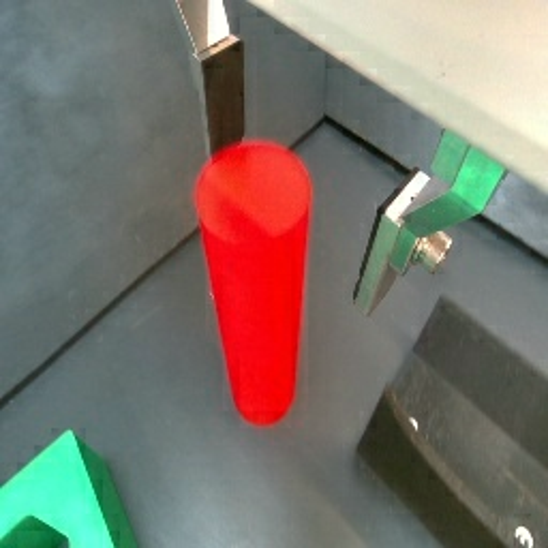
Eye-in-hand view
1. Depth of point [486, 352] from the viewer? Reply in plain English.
Point [486, 352] has a depth from the camera of 23.8 cm.
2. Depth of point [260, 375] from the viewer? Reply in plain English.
Point [260, 375] has a depth from the camera of 19.5 cm.
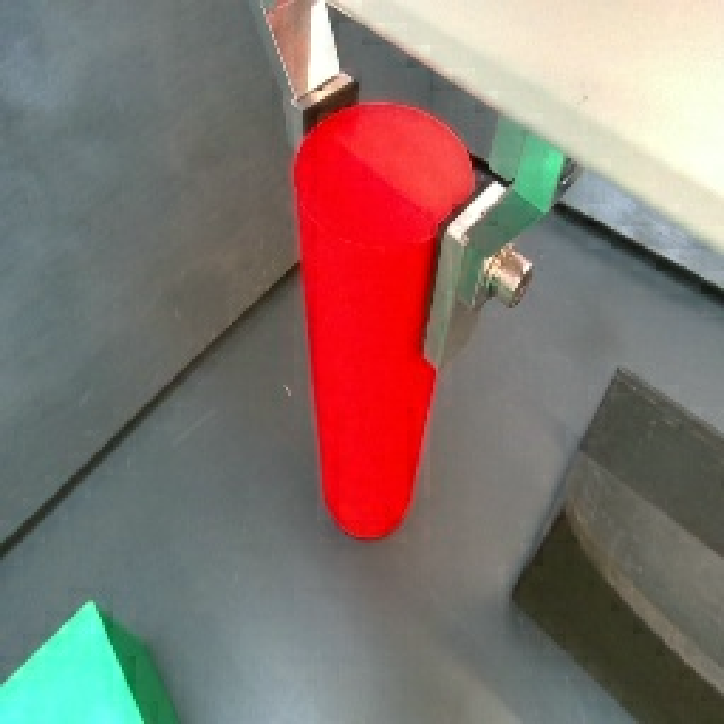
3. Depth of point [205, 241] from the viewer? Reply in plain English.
Point [205, 241] has a depth from the camera of 28.7 cm.
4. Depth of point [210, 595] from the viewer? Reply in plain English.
Point [210, 595] has a depth from the camera of 22.1 cm.
